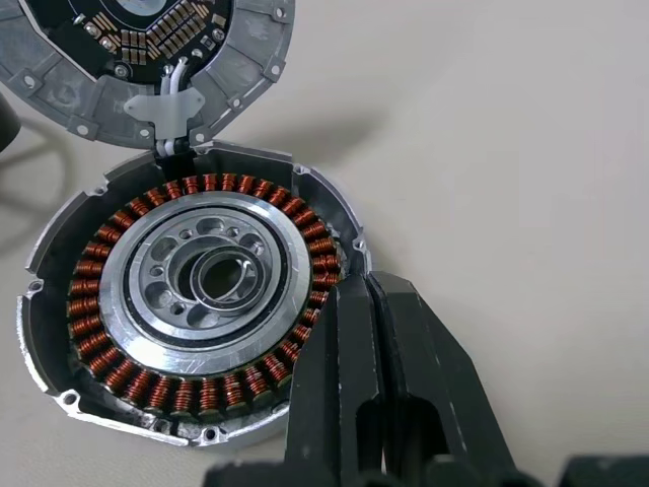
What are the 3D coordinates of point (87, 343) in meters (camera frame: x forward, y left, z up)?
(0.106, 0.062, -0.027)

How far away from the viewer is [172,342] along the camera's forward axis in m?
0.108

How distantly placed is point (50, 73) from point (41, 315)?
0.222 feet

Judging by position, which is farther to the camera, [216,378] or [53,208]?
[53,208]

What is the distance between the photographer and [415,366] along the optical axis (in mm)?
64

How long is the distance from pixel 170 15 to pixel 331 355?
0.113 metres

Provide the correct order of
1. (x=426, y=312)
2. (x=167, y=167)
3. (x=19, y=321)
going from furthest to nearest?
(x=167, y=167) → (x=19, y=321) → (x=426, y=312)

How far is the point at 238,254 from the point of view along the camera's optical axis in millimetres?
122

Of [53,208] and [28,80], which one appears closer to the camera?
[28,80]

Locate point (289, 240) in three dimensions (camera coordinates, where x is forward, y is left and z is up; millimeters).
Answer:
(124, 9, 1)

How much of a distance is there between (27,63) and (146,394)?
9.6 centimetres

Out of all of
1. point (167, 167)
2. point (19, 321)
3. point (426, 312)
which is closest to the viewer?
point (426, 312)

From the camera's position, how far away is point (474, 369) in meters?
0.065

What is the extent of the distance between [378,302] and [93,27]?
0.112 metres

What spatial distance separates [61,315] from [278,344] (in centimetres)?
6.3

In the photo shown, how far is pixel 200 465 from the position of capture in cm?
11.4

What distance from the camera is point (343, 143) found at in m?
0.182

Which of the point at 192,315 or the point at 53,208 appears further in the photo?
the point at 53,208

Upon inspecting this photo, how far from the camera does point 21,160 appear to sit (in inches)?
6.77

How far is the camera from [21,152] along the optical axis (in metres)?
0.175

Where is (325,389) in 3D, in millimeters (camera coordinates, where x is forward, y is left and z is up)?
(62, -1, -23)

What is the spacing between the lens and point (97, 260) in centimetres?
12.0

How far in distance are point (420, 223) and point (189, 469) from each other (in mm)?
116
